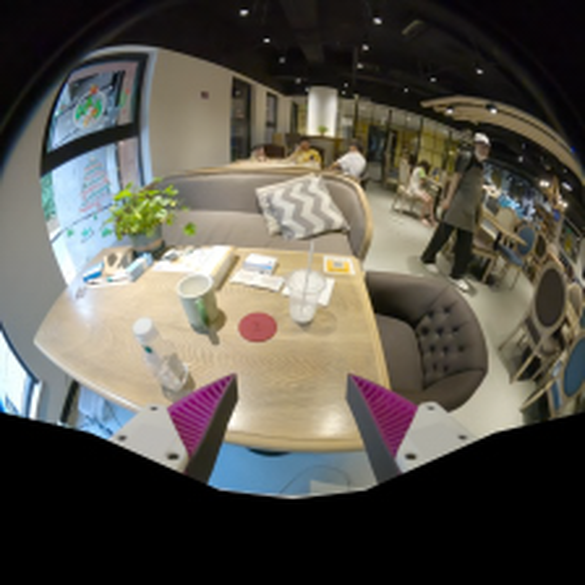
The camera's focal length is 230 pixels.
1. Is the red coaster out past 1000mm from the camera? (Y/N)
N.
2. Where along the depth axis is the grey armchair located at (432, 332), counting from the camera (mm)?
I'd estimate 771mm.
